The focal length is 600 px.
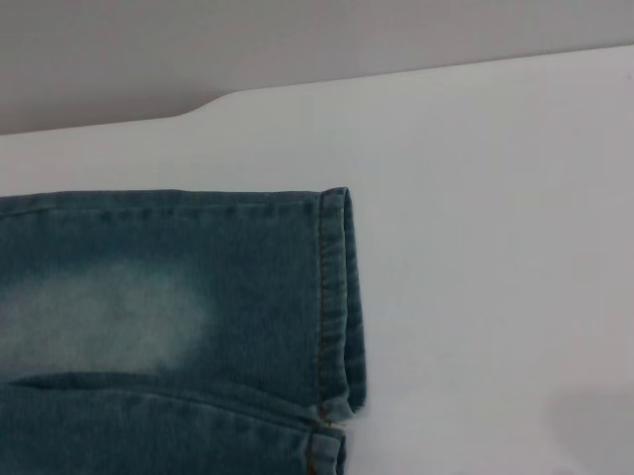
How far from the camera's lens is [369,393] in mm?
331

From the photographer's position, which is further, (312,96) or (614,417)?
(312,96)

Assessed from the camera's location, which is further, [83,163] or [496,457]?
[83,163]

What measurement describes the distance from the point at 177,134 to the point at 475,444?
0.330 metres

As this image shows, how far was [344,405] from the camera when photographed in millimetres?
309

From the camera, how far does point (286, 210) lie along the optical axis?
0.409 m

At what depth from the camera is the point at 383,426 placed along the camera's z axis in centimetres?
31.9

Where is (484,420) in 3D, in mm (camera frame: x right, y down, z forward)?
(84, 94, 314)

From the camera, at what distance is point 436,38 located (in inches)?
18.87

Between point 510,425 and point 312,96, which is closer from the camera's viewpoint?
point 510,425

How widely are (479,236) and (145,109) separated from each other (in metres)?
0.321

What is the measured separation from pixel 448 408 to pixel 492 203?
147 mm

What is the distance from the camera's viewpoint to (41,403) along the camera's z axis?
32.6 cm

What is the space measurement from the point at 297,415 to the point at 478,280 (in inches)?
5.36

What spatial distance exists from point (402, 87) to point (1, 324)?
1.112 feet

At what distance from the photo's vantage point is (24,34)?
0.470 meters

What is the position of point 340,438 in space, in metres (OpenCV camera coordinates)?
(0.008, 0.103, 0.309)

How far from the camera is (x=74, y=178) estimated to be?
47.3 cm

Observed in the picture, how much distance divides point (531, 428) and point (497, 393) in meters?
0.024

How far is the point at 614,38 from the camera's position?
1.581 ft

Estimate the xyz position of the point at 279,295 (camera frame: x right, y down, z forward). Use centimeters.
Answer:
(-2.7, 3.5, 37.3)
